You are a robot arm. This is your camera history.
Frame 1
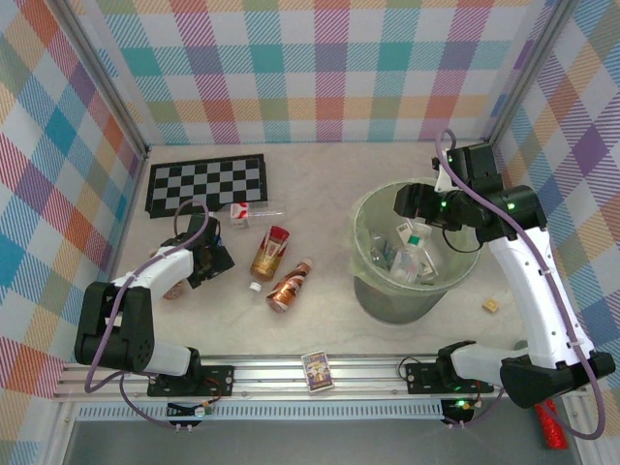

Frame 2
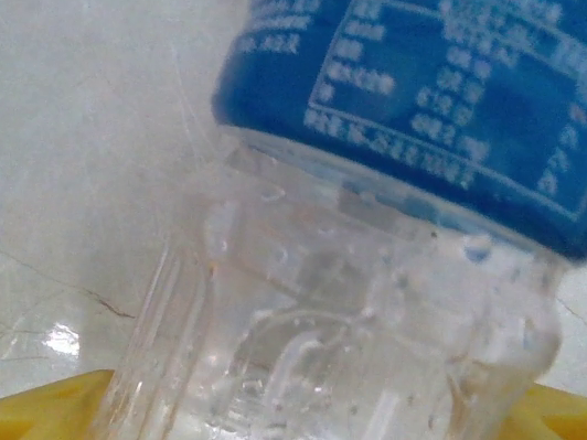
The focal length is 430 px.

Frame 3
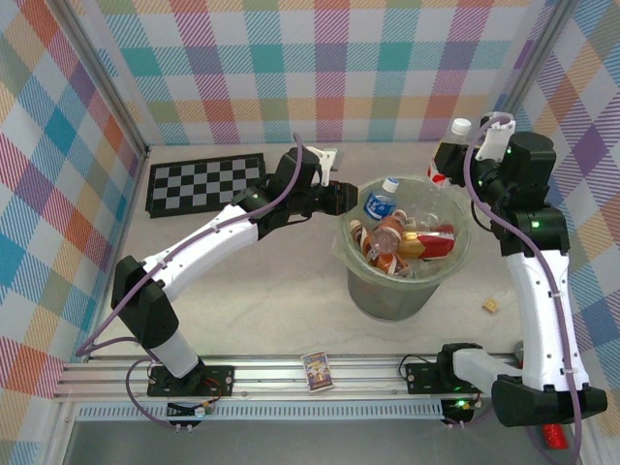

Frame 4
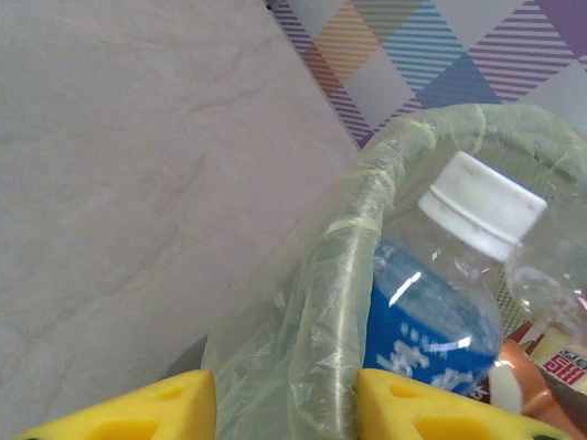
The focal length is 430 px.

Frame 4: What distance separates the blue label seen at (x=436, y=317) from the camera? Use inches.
4.9

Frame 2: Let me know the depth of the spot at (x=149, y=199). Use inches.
3.9

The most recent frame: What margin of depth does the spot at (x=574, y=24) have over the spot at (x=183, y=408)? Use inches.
16.2

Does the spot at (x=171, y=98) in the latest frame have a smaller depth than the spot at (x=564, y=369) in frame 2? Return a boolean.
False

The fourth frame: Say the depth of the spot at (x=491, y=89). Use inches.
21.8

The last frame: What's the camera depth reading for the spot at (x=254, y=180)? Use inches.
19.0

